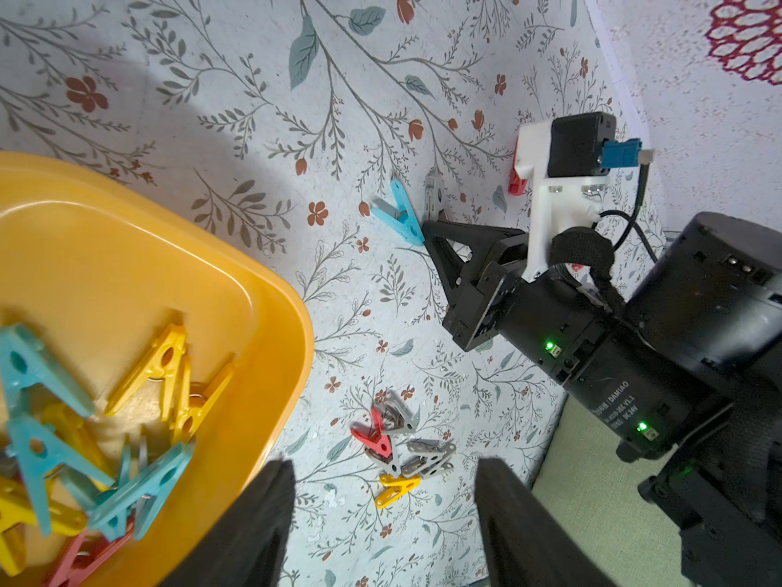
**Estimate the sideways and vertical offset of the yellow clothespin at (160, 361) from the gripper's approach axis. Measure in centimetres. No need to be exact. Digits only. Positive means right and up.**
(-13, -3)

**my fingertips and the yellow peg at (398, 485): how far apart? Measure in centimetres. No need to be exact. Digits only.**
31

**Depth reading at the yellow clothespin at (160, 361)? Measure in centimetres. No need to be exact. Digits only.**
19

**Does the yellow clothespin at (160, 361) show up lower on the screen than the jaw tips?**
no

